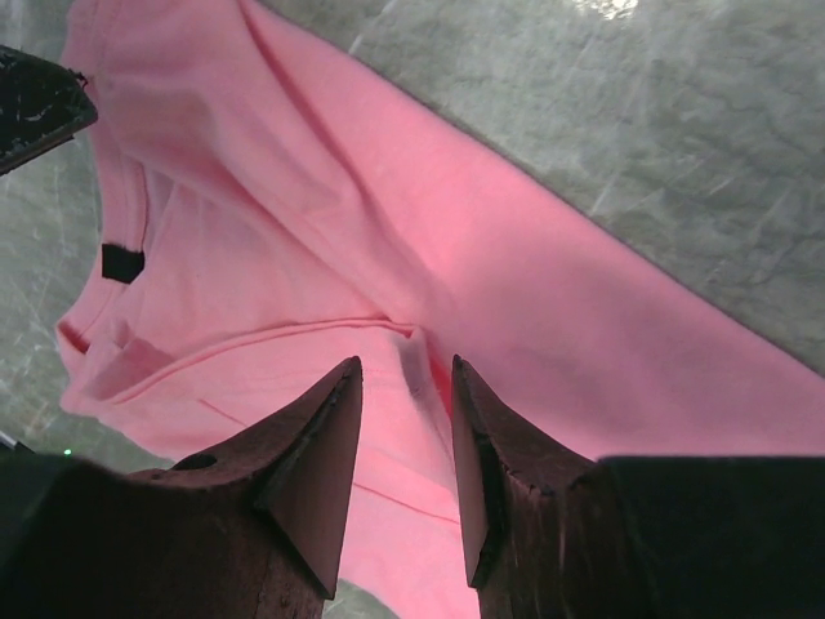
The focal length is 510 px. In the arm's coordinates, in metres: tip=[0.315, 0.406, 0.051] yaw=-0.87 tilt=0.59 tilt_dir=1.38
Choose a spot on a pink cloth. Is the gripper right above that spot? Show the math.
Pink cloth: pixel (319, 225)
Where the gripper would land: (436, 333)
Gap right in the picture ~ -0.036 m
Gap up in the picture ~ 0.036 m
Picture right, in the arm's axes = (cos(yaw), sin(yaw)) = (cos(-0.87), sin(-0.87)) = (0.645, -0.764)
Picture up, in the arm's axes = (-sin(yaw), cos(yaw)) = (0.764, 0.645)
Move = gap right * picture right + gap up * picture up = -0.036 * (0.645, -0.764) + 0.036 * (0.764, 0.645) = (0.004, 0.051) m
Goal = tip + move = (0.315, 0.406) + (0.004, 0.051) = (0.319, 0.457) m
Length of the move = sqrt(0.004**2 + 0.051**2) = 0.051 m
Lined up (within 0.02 m)? 0.051 >= 0.02, so no
